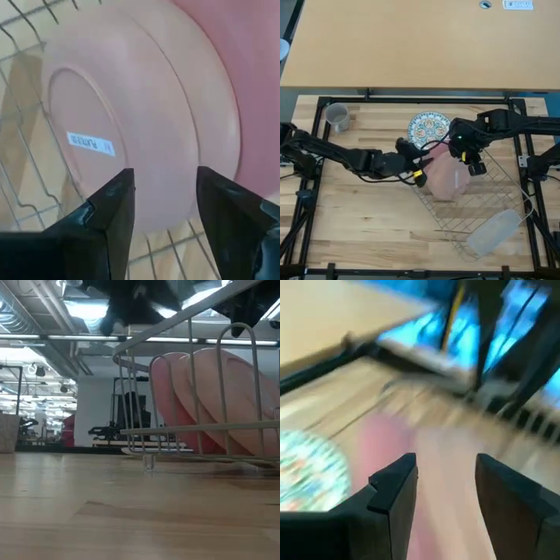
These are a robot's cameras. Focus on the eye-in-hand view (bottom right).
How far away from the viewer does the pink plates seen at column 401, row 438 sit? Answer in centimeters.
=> approx. 47 cm
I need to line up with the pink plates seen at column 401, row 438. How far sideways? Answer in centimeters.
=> left: 4 cm
